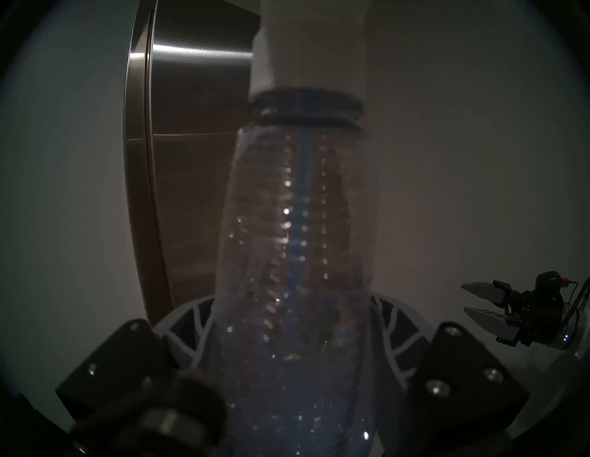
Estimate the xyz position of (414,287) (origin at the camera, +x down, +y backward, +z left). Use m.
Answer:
(0.156, -0.583, -0.326)

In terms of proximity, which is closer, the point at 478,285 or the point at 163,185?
the point at 163,185

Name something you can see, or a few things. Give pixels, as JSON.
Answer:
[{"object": "bottle", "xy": [297, 207]}]

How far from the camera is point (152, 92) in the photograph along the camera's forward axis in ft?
0.644

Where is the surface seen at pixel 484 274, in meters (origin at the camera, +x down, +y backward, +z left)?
(0.110, -0.485, -0.466)

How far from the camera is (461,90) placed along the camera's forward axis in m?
0.461

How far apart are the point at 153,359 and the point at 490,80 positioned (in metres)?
0.745

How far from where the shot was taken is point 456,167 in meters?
0.499

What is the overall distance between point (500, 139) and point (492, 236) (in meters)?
0.230

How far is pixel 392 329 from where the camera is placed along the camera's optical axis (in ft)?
0.274

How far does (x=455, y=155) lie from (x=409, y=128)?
0.133 m

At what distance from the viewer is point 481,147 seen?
0.461 metres

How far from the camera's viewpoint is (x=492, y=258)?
47.4cm

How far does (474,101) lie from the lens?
1.474ft

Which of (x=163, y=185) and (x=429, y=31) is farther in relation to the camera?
(x=429, y=31)

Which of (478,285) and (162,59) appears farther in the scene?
(478,285)

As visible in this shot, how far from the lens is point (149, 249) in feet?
0.650

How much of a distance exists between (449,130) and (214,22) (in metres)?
0.545
